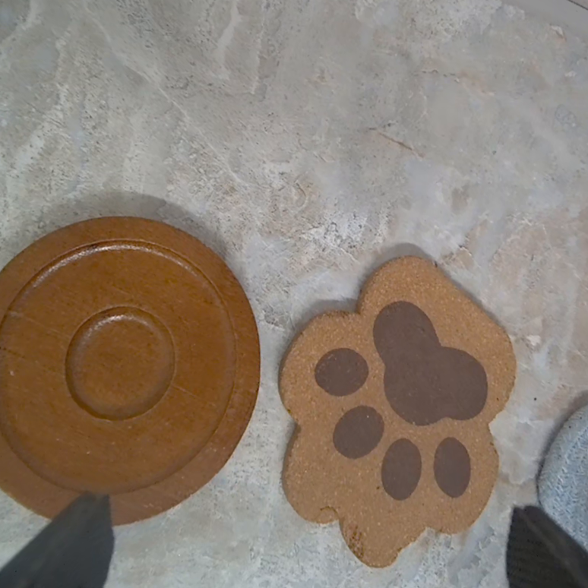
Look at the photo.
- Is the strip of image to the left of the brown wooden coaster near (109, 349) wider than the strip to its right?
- no
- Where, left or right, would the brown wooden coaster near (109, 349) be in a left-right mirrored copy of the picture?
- right
